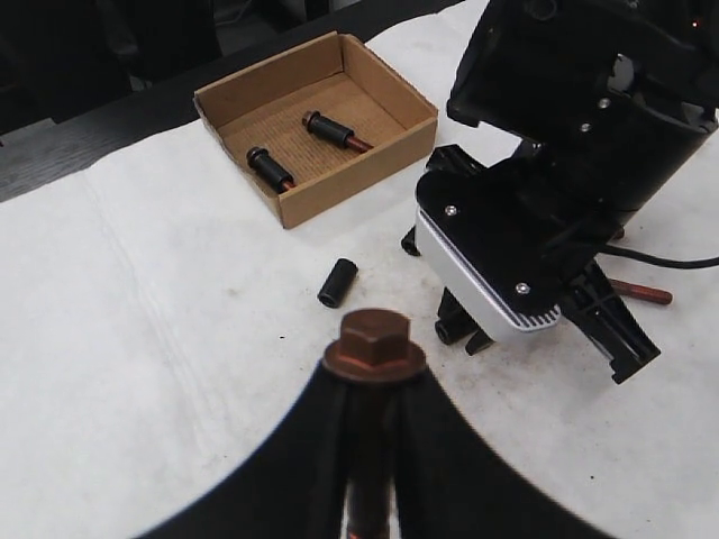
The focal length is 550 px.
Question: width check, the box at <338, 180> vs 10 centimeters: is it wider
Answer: Yep

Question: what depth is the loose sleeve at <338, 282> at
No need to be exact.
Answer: 40 centimeters

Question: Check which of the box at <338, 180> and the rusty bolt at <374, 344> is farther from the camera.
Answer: The box

